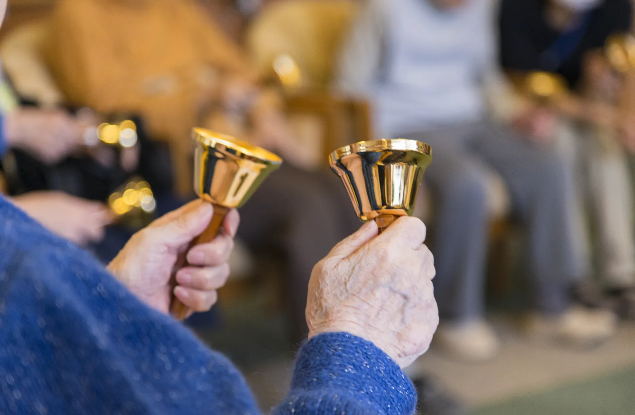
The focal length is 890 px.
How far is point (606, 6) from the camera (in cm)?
250.9
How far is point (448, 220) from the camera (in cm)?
208.4
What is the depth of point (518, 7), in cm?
249.4
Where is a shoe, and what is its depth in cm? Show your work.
Position in the image: (574, 326)
Edges: (525, 328), (616, 326)
Span in the image = √((616 - 525)² + (328 - 326)²) = 91 px
Actual span ≈ 23.0 cm
Distance from the camera = focal length × actual span / span in the image = 890 × 23.0 / 91 = 224.9 cm
